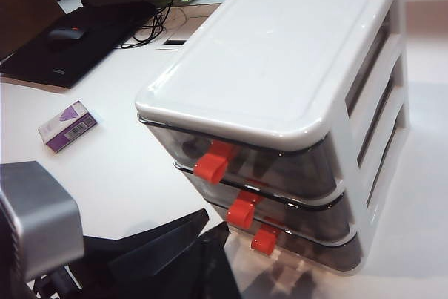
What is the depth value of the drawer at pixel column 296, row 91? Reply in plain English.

Estimated at 171 mm.

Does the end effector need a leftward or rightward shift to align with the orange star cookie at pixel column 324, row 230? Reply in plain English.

I can't see the orange star cookie here.

